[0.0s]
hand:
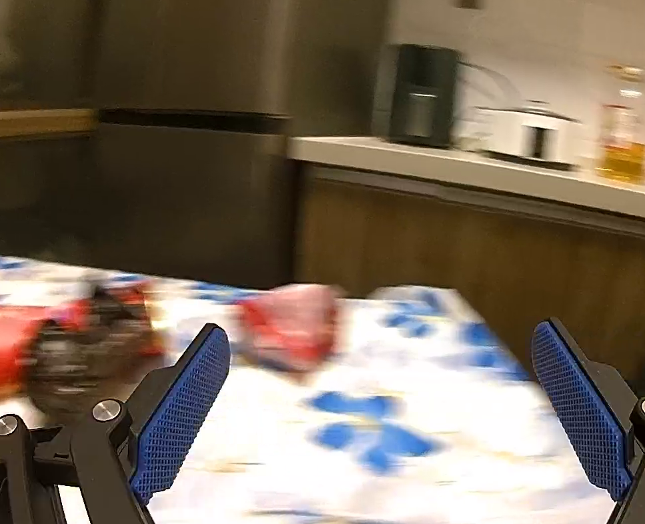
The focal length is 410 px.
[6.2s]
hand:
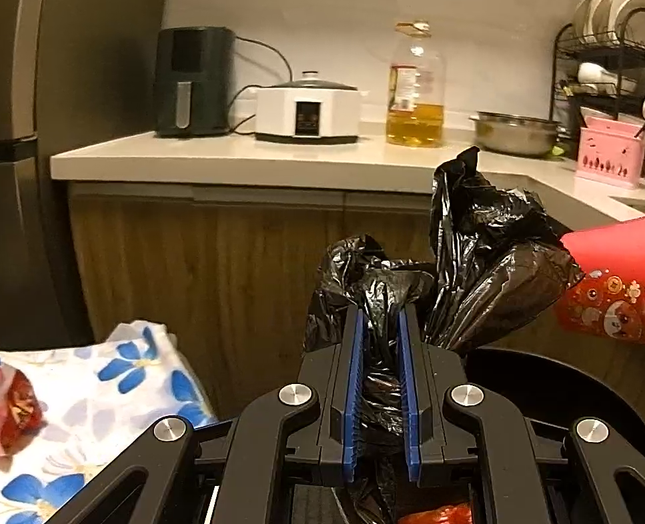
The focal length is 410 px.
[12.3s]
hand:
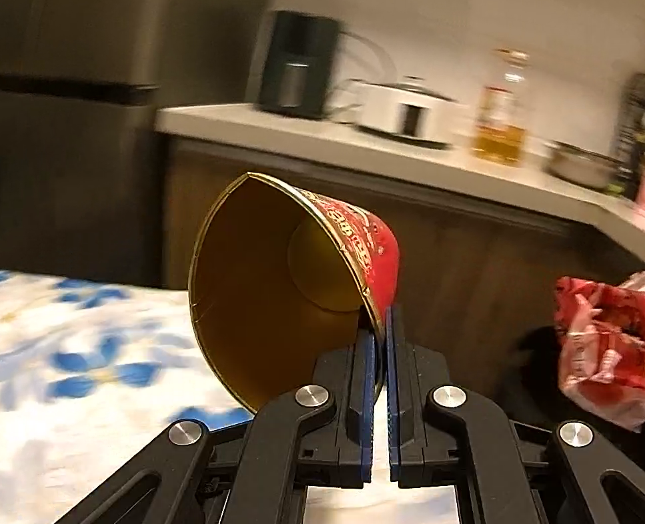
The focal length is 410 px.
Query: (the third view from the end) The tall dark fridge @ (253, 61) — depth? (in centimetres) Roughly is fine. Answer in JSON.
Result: {"answer_cm": 77}
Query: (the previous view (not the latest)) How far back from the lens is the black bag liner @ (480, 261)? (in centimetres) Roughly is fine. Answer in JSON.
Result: {"answer_cm": 13}
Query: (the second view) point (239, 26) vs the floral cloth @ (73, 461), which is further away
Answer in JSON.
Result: {"answer": "point (239, 26)"}
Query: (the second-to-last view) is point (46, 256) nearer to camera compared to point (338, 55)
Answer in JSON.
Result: {"answer": true}
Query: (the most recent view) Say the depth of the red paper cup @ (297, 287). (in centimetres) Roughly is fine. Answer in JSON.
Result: {"answer_cm": 18}
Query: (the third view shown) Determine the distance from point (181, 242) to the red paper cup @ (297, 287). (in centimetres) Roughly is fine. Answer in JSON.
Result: {"answer_cm": 83}
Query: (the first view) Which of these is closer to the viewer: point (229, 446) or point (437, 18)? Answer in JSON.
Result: {"answer": "point (229, 446)"}
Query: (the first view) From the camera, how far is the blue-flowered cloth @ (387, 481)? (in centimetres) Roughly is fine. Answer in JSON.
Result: {"answer_cm": 22}
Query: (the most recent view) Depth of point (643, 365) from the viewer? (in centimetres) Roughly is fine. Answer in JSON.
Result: {"answer_cm": 14}
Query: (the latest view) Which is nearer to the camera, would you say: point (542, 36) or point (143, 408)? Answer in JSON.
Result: {"answer": "point (143, 408)"}
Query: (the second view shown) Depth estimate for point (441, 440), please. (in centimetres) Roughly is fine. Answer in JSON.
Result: {"answer_cm": 7}
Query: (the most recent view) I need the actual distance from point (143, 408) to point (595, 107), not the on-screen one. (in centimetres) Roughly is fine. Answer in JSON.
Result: {"answer_cm": 153}
